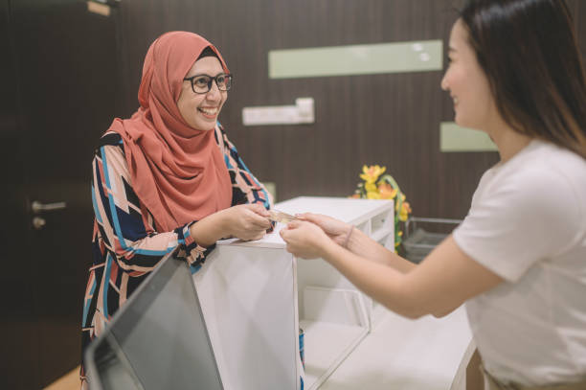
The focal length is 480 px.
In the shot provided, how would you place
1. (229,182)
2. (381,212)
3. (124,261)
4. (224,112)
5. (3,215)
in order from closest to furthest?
(124,261), (229,182), (381,212), (3,215), (224,112)

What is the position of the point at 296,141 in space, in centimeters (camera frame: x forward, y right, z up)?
(284, 2, 32)

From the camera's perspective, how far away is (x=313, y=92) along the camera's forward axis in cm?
275

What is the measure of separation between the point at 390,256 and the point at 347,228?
0.12 m

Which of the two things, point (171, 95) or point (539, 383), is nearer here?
point (539, 383)

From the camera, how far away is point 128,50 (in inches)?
124

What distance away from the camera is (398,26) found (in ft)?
8.22

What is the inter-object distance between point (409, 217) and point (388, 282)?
182 cm

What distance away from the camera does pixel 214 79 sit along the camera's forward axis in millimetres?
1281

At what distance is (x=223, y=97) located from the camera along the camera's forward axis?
1302mm

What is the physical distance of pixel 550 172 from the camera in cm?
68

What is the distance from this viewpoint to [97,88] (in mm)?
2871

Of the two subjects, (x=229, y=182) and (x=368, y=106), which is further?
(x=368, y=106)

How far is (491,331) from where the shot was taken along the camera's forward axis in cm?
79

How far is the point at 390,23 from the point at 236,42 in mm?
934

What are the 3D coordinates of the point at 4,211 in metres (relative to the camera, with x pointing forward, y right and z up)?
(2.26, -1.36, -0.08)

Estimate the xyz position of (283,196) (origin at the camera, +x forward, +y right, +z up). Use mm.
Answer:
(2914, -55, -12)

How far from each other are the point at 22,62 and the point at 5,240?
2.84 feet

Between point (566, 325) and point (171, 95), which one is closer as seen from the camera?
point (566, 325)

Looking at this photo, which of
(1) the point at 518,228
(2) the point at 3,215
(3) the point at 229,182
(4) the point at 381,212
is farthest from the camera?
(2) the point at 3,215

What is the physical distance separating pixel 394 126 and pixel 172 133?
1.57m

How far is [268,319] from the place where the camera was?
116 cm

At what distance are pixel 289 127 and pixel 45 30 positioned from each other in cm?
139
